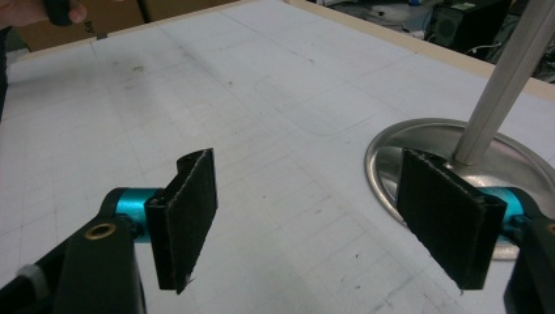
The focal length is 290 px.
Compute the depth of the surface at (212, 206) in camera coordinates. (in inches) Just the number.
4.3

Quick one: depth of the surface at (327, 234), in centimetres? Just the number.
19.9

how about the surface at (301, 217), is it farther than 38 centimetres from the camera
Nope

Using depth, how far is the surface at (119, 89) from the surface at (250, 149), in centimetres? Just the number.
22.8

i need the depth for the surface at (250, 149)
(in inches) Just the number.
10.6

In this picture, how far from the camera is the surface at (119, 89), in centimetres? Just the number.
37.6

